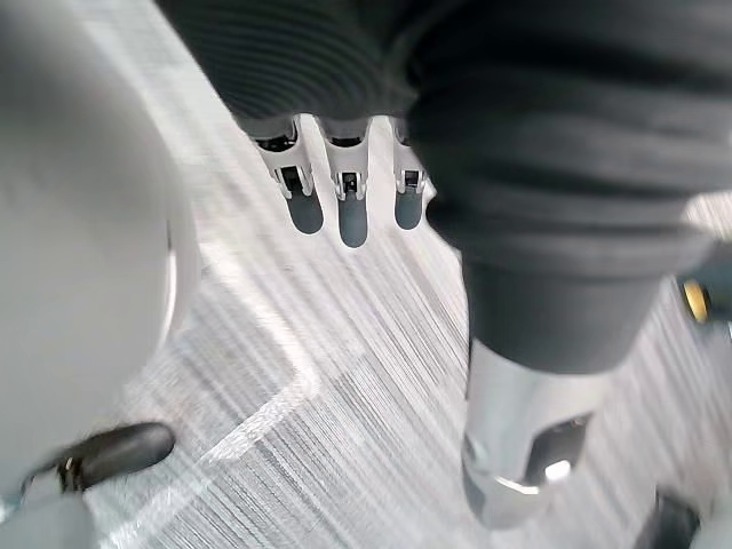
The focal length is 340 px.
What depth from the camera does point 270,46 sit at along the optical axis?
0.063 metres

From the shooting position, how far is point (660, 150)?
45 millimetres

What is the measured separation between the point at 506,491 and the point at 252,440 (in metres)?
0.565

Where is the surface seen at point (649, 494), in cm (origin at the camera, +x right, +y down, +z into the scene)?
(84.2, 65.6, 108.2)

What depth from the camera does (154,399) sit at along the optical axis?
49.2 centimetres

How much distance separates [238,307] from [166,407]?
0.558 feet

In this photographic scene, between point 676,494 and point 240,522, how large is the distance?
4.665 ft

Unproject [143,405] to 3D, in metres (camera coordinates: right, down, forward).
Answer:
(-0.325, 0.170, 0.485)

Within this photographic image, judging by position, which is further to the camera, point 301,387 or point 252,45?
point 301,387

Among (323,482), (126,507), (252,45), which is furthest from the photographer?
(323,482)

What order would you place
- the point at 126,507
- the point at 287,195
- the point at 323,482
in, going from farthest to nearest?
the point at 323,482 > the point at 126,507 > the point at 287,195

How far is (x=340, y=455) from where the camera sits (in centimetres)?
60.6

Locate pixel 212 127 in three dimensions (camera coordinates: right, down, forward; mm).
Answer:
(-259, -244, 547)

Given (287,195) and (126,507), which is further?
(126,507)

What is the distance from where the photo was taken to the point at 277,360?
56.7 centimetres

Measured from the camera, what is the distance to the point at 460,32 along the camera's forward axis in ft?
0.151

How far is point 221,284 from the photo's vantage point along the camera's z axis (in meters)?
0.536

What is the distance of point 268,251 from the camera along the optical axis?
1.872 feet

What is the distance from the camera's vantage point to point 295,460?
1.878ft

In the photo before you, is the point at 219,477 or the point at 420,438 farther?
the point at 420,438

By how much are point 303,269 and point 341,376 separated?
20.0 centimetres

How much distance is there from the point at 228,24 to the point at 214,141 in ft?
1.864

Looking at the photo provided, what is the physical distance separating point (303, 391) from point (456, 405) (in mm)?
333
